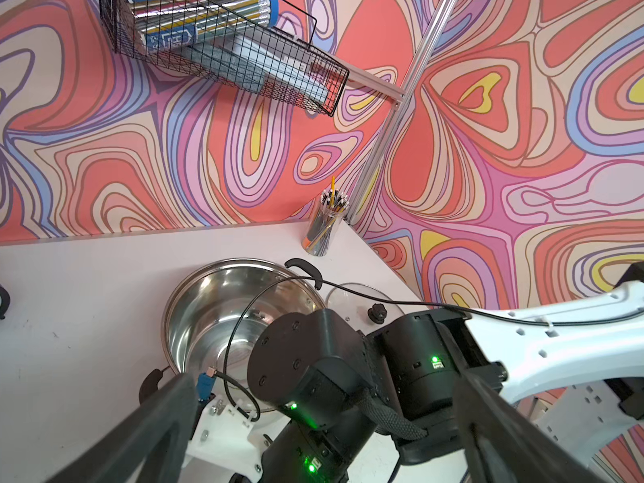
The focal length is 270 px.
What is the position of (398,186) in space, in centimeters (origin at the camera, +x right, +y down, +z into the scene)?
(26.8, -18.0, 93.6)

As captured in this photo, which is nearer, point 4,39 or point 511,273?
point 4,39

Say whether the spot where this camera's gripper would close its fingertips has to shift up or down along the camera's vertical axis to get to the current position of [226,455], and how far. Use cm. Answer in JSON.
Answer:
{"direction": "down", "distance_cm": 10.1}

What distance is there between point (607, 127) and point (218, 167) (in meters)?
0.855

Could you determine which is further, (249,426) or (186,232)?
(186,232)

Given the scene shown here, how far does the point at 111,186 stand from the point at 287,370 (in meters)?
0.597

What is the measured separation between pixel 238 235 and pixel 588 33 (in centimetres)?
89.2

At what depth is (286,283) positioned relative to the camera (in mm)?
534

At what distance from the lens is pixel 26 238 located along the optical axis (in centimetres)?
52.4

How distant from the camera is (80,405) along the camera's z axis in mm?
364

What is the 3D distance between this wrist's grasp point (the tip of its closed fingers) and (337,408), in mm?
100

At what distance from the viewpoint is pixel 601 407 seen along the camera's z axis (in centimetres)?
30.5

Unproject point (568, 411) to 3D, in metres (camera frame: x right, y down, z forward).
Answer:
(0.315, 0.203, 0.343)

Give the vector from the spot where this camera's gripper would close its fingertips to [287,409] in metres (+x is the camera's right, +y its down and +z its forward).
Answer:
(-0.022, 0.046, 0.070)

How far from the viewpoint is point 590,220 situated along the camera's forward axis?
22.50 inches

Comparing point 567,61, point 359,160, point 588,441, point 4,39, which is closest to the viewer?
point 588,441

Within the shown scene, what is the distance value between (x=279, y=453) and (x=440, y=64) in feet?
3.085

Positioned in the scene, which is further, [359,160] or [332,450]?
[359,160]

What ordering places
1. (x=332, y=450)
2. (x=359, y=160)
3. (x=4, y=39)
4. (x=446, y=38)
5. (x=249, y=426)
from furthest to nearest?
(x=359, y=160) → (x=446, y=38) → (x=4, y=39) → (x=249, y=426) → (x=332, y=450)

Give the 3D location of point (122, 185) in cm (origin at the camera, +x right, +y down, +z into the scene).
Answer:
(-42.0, -11.2, 57.4)

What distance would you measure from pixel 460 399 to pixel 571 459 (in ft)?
0.107

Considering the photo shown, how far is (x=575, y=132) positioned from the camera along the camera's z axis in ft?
1.887

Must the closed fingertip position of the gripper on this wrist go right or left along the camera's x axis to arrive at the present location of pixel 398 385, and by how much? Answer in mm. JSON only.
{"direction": "right", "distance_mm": 56}

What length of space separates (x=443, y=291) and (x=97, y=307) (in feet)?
2.798

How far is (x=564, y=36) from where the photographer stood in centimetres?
57.2

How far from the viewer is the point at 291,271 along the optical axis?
53.1 centimetres

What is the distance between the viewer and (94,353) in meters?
0.413
